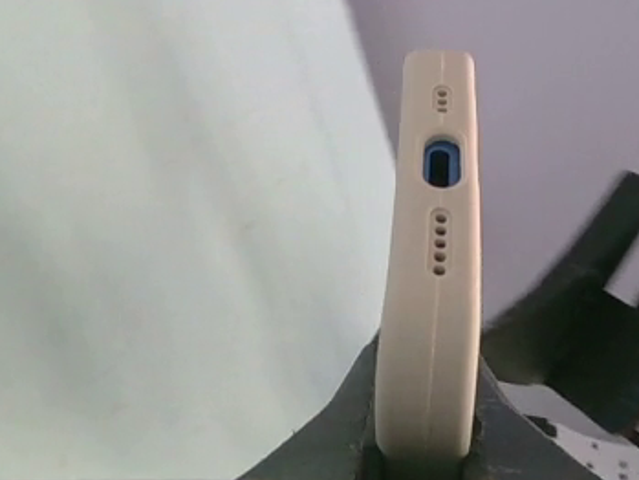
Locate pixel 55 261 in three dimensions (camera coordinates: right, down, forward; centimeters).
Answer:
(-12.6, 1.1, 36.8)

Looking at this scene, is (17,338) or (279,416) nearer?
(17,338)

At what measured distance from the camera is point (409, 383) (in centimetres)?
8.7

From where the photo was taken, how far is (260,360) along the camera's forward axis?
0.501 m

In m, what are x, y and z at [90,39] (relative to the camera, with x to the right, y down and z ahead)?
(-0.119, -0.106, 0.407)

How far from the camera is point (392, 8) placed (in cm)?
75.1

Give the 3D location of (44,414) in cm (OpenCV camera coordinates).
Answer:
(-12.6, 8.2, 35.0)

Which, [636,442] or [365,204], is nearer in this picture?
[636,442]

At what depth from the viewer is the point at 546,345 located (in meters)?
0.288

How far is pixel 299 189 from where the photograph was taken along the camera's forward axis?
1.878 feet

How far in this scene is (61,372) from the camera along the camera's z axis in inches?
14.23

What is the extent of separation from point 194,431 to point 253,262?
125 millimetres

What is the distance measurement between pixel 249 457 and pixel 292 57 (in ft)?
1.015

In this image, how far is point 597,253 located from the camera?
0.282m

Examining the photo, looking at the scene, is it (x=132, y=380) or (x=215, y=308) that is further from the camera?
(x=215, y=308)

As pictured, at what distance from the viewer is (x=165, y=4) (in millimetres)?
460

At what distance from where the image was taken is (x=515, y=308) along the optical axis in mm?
270

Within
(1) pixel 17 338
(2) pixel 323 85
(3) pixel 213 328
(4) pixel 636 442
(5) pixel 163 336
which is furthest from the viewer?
(2) pixel 323 85

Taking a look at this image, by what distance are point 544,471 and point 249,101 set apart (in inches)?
18.61

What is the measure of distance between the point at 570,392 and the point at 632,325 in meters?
0.039

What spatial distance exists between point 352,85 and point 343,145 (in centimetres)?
6.7

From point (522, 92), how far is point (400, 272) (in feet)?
2.257

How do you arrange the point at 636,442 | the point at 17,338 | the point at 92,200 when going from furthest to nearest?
the point at 92,200, the point at 17,338, the point at 636,442
